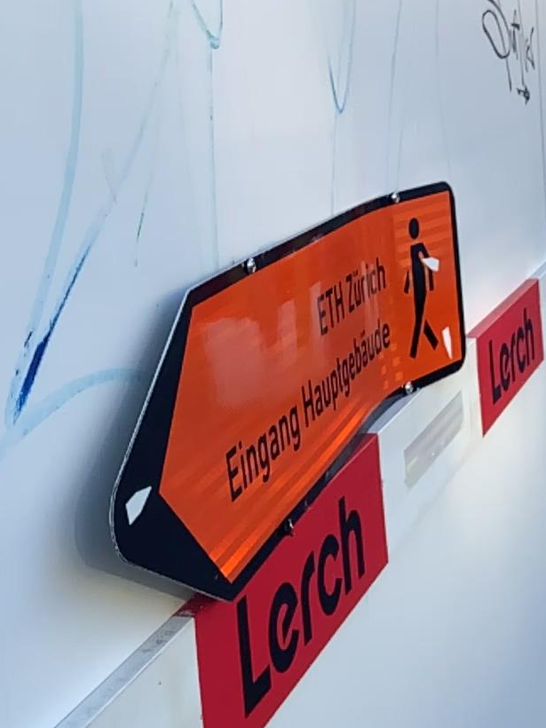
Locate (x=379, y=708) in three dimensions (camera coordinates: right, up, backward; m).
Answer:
(0.12, -0.37, -1.61)

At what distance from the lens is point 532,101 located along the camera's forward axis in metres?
2.49

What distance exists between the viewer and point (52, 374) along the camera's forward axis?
3.16ft

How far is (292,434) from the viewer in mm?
1343

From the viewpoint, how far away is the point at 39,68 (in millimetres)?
932

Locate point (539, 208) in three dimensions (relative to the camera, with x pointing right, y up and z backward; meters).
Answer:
(0.48, 0.28, -2.54)

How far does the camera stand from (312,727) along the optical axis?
1.42 m

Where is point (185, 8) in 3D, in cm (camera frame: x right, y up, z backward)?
(-7, 29, -115)

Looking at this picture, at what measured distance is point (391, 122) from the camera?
5.55ft

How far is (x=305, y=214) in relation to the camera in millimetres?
1436

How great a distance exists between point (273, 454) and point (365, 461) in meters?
0.28

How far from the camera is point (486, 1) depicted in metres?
2.12

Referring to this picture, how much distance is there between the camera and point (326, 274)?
144 cm
